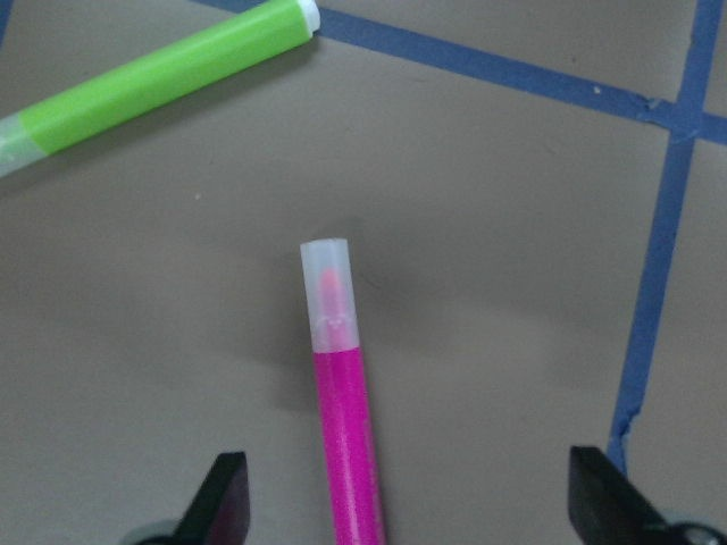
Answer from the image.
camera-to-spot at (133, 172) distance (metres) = 0.174
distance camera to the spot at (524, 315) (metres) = 0.184
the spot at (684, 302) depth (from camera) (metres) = 0.189
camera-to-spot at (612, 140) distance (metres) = 0.188
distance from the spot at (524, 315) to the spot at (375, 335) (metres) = 0.052
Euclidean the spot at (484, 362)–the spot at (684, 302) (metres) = 0.076
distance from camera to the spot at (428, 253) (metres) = 0.182
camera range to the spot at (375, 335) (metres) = 0.179
